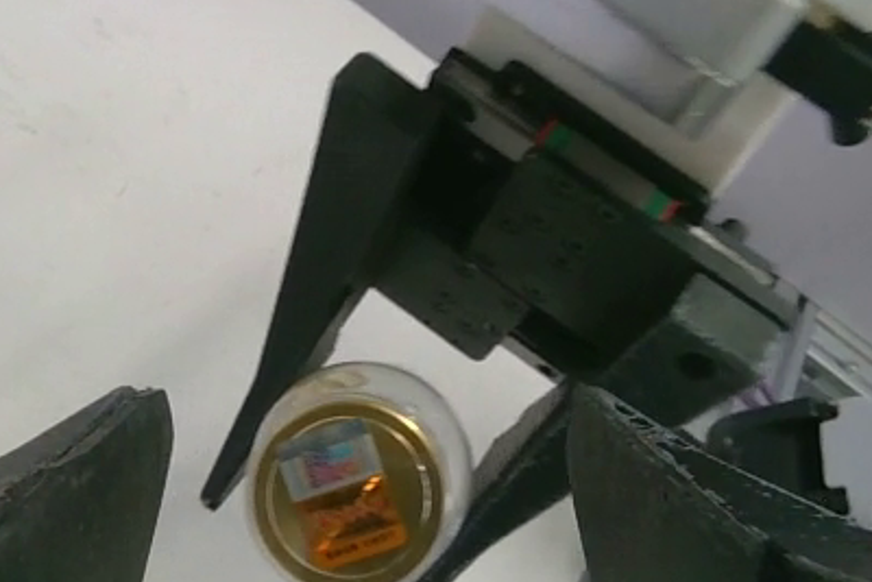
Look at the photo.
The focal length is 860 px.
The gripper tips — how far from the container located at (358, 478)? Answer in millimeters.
19mm.
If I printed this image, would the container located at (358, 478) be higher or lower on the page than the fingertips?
Lower.
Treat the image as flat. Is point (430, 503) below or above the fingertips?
Below.
